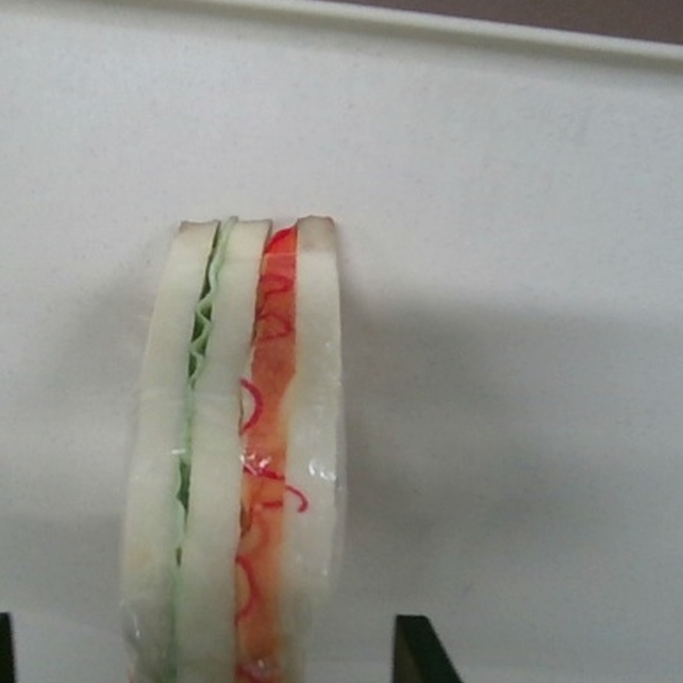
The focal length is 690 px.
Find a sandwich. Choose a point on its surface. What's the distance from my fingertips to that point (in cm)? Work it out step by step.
Where the fingertips would meet: at (208, 629), depth: about 16.3 cm
Sandwich: at (234, 526), depth: about 15.5 cm
Forward = object depth - fingertip depth = 15.5 - 16.3 = -0.8 cm
Right of the fingertips: about 0.6 cm
Down from the fingertips: about -2.6 cm
Straight-line distance = sqrt(forward^2 + right^2 + down^2) = sqrt((-0.8)^2 + 0.6^2 + (-2.6)^2) = 2.8 cm
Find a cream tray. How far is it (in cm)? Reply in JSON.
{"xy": [609, 329], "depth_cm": 21.0}
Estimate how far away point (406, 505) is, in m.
0.231
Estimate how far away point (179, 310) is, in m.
0.188
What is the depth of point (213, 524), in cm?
15.5
